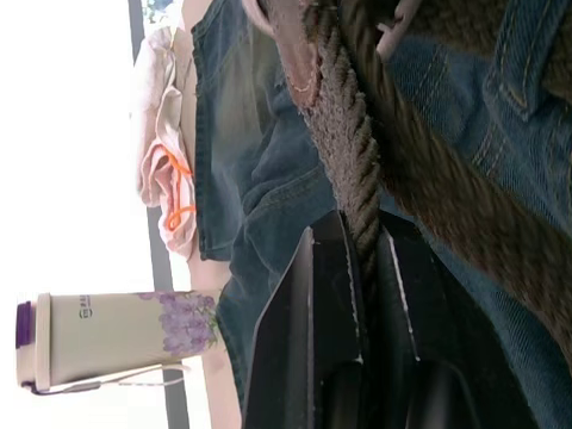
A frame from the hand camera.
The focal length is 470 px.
Query: From this vantage point, how far off is point (266,274)? Tell me briefly.
Result: Point (266,274) appears at a camera distance of 35.9 cm.
Query: I want to know how far point (365,117) is from the camera. Tell me briefly.
Result: Point (365,117) lies at roughly 8.2 cm from the camera.
Query: How far is point (148,224) from me, looking through this camera? Tell me briefly.
Result: The z-distance from the camera to point (148,224) is 85.0 cm.
Query: Work out whether point (398,97) or point (144,304) is the more distant one. Tell me briefly.
Result: Between point (398,97) and point (144,304), the greater distance from the camera belongs to point (144,304).
Query: Work out how far point (337,305) is from the camera's viewpoint. Tell me briefly.
Result: Along the camera's viewing axis, point (337,305) is 6.5 cm out.
Query: From where this photo was taken, how far away is point (323,311)? Tell me briefly.
Result: The z-distance from the camera to point (323,311) is 6.4 cm.
Query: Give me the direct distance from point (323,311) to point (337,305). Tell me briefly.
Result: A straight line from point (323,311) to point (337,305) would be 0.2 cm long.
Query: Next, the distance between point (365,117) and point (398,97). Tell me briefly.
Result: The vector from point (365,117) to point (398,97) has a length of 0.7 cm.
